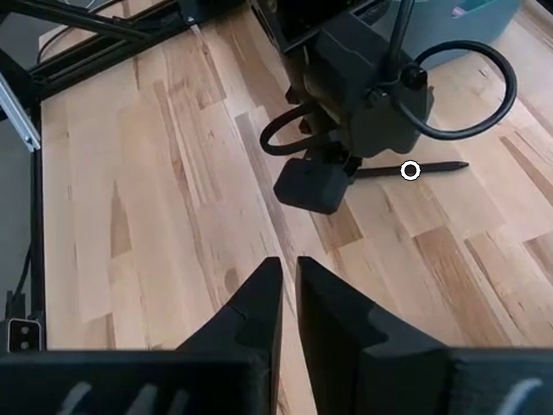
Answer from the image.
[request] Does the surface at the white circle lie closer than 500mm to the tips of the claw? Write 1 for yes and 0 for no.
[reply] 1
